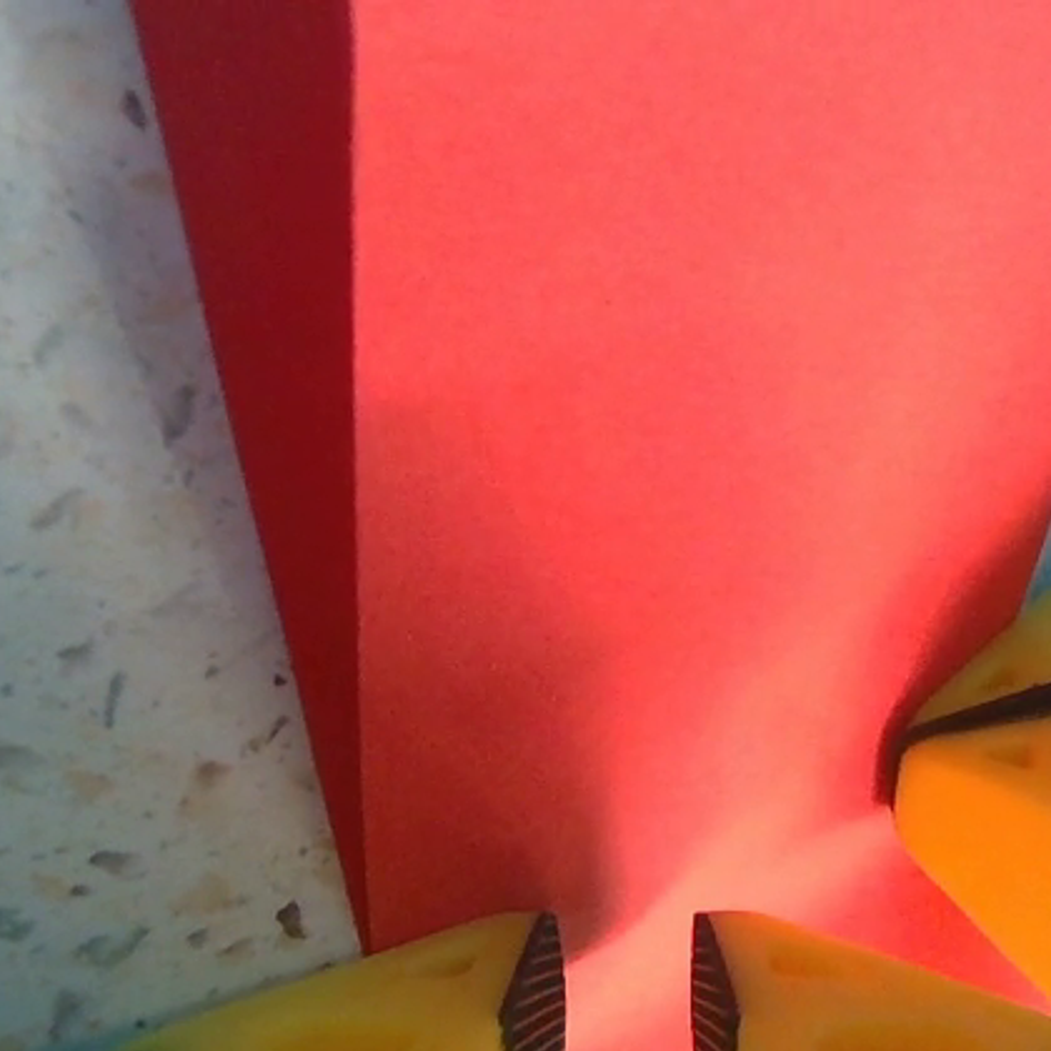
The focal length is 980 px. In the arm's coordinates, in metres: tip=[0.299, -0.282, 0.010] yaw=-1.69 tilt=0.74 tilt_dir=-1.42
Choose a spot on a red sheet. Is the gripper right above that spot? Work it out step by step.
Red sheet: pixel (741, 294)
Spot straight below the gripper: (594, 939)
Gap right in the image: about 0.013 m
Gap up in the image: about 0.060 m
Image right, in the arm's axes = (cos(yaw), sin(yaw)) = (cos(-1.69), sin(-1.69)) = (-0.119, -0.993)
Image up, in the arm's axes = (-sin(yaw), cos(yaw)) = (0.993, -0.119)
Move = gap right * image right + gap up * image up = 0.013 * (-0.119, -0.993) + 0.060 * (0.993, -0.119) = (0.058, -0.020) m
New position = tip + move = (0.299, -0.282) + (0.058, -0.020) = (0.357, -0.302) m
Distance to move = sqrt(0.058^2 + (-0.020)^2) = 0.061 m
Lined up (within 0.02 m)? 0.061 >= 0.02, so no
